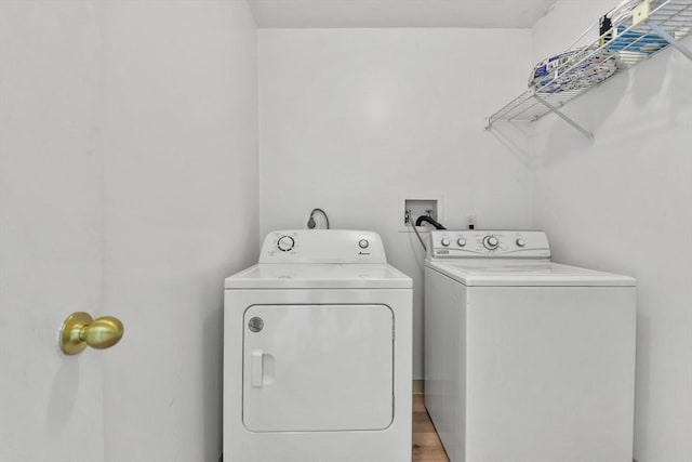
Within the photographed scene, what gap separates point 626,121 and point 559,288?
2.43 feet

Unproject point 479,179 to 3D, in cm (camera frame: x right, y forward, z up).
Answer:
(81, 199, 32)

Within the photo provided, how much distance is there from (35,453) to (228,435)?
2.82 feet

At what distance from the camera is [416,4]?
1.77 meters

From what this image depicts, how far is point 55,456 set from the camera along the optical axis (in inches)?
16.0

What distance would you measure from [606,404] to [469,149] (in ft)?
4.59

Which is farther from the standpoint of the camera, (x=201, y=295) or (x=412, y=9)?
(x=412, y=9)

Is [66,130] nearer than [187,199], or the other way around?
[66,130]

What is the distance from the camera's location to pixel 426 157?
1.99 metres

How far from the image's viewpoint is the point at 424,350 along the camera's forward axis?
188 centimetres

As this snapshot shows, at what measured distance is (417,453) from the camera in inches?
54.1

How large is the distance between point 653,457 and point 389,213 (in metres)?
1.47

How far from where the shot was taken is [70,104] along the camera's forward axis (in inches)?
17.3

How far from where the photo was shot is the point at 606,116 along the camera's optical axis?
1.38m

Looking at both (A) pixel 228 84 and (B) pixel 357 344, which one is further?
(A) pixel 228 84

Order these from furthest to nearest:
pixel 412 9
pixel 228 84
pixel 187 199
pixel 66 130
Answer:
pixel 412 9, pixel 228 84, pixel 187 199, pixel 66 130

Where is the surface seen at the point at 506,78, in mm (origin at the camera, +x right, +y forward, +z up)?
(975, 1985, 925)

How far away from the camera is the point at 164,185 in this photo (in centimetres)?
93

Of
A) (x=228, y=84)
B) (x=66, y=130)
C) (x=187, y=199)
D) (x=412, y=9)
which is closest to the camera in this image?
(x=66, y=130)

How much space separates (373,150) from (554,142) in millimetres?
977

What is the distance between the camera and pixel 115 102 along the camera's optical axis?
28.7 inches

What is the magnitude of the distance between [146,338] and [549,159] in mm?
1999

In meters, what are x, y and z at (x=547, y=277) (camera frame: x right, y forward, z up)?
(0.71, 1.15, -0.16)
